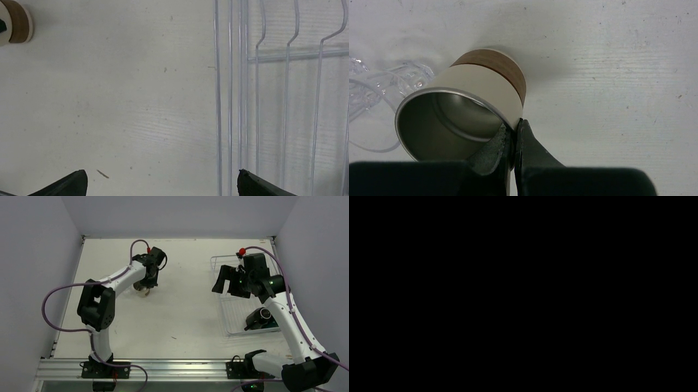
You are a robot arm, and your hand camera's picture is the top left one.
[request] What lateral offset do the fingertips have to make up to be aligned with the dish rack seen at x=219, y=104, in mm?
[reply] About 74 mm to the right.
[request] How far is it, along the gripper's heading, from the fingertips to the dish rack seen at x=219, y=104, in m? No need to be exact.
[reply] Estimated 0.17 m.
